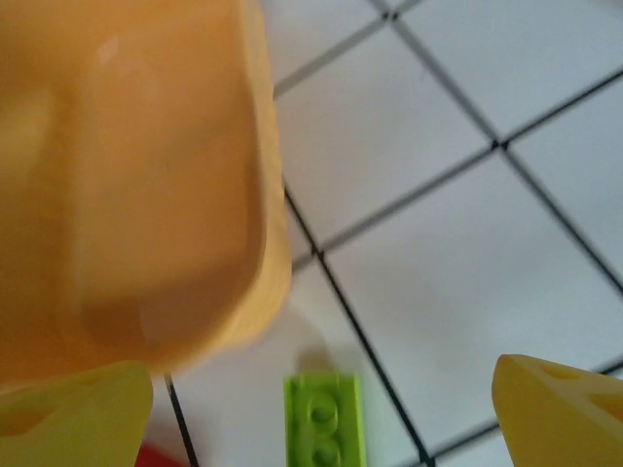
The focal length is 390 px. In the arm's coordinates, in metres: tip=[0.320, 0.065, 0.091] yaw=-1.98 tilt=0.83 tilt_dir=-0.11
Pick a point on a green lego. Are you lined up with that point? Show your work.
Green lego: at (321, 418)
Spot straight below the gripper: (376, 372)
Gap right in the image ≈ -0.022 m
Gap up in the image ≈ -0.017 m
Image right, in the arm's axes = (cos(yaw), sin(yaw)) = (cos(-1.98), sin(-1.98)) = (-0.398, -0.917)
Image up, in the arm's axes = (-sin(yaw), cos(yaw)) = (0.917, -0.398)
Move = gap right × image right + gap up × image up = -0.022 × (-0.398, -0.917) + (-0.017) × (0.917, -0.398) = (-0.007, 0.027) m
Goal = tip + move = (0.320, 0.065) + (-0.007, 0.027) = (0.313, 0.092) m
Distance to move = √((-0.007)² + 0.027²) = 0.028 m
Lined up (within 0.02 m)? 0.028 ≥ 0.02, so no
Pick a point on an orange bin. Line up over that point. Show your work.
Orange bin: at (136, 175)
Spot straight below the gripper: (376, 372)
Gap right in the image ≈ -0.138 m
Gap up in the image ≈ 0.115 m
Image right, in the arm's axes = (cos(yaw), sin(yaw)) = (cos(-1.98), sin(-1.98)) = (-0.398, -0.917)
Image up, in the arm's axes = (-sin(yaw), cos(yaw)) = (0.917, -0.398)
Move = gap right × image right + gap up × image up = -0.138 × (-0.398, -0.917) + 0.115 × (0.917, -0.398) = (0.160, 0.081) m
Goal = tip + move = (0.320, 0.065) + (0.160, 0.081) = (0.480, 0.146) m
Distance to move = √(0.160² + 0.081²) = 0.179 m
Lined up already (within 0.02 m)? 0.179 ≥ 0.02, so no
